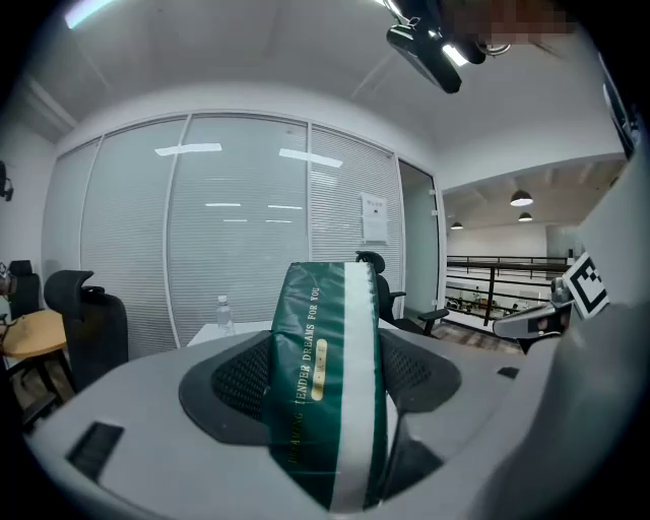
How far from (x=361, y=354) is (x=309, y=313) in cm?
3.9

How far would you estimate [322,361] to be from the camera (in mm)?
73

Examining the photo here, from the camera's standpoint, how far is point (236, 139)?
946mm

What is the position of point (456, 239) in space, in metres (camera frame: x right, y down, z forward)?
(2.772, -0.414, 2.571)

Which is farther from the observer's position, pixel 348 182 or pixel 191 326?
pixel 348 182

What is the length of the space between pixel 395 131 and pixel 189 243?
260.8 centimetres

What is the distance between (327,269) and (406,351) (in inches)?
2.74

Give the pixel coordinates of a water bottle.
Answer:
[222, 313]

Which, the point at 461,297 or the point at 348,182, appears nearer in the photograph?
the point at 348,182

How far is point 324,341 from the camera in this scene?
0.079 meters

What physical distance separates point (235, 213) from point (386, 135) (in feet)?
6.431

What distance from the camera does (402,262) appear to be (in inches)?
62.83

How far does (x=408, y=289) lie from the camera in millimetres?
2173

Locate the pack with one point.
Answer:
(317, 407)

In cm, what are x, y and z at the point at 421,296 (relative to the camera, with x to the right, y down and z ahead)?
(156.7, 58.4, 213.8)

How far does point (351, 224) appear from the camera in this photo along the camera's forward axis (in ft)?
4.427

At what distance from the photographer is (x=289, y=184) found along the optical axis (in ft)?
3.704

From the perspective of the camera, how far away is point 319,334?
8.2 centimetres

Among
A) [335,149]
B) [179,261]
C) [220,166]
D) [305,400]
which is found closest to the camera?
[305,400]
